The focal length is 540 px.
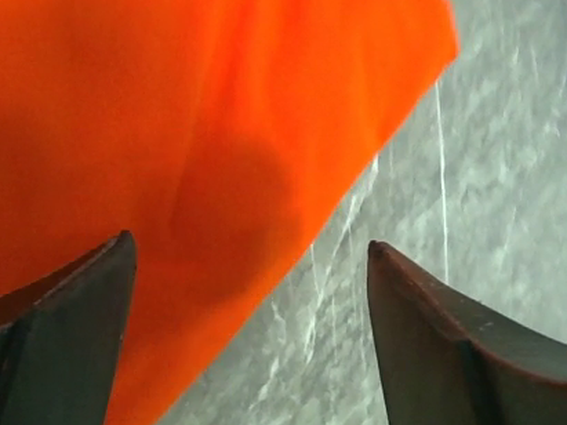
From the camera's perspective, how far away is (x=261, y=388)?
231 mm

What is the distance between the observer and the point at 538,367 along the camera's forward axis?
0.069m

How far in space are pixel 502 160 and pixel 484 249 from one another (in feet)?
0.196

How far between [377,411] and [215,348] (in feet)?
0.434

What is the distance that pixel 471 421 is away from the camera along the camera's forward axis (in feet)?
0.245

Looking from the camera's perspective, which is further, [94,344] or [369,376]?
[369,376]

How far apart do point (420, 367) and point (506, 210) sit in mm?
290

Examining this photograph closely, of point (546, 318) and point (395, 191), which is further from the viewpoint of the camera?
point (546, 318)

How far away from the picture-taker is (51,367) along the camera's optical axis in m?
0.096

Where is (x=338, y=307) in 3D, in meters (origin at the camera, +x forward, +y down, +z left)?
(0.259, 0.045, -0.026)

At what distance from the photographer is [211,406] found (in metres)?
0.214

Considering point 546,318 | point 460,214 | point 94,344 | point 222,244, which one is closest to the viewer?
point 94,344

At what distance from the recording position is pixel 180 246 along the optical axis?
17.9cm

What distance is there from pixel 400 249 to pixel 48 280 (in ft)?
0.684

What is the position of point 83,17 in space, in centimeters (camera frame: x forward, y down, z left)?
(15.1, -5.6, 5.8)

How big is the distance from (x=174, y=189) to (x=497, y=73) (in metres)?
0.251

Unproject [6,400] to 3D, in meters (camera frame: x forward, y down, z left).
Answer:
(0.080, 0.028, 0.041)

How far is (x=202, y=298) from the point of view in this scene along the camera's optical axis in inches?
7.14

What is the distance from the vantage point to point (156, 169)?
172 mm

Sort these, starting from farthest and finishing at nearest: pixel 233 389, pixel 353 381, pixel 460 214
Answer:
pixel 460 214 → pixel 353 381 → pixel 233 389

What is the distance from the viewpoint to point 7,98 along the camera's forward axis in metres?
0.141

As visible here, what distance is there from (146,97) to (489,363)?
129mm

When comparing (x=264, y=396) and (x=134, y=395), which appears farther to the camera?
(x=264, y=396)
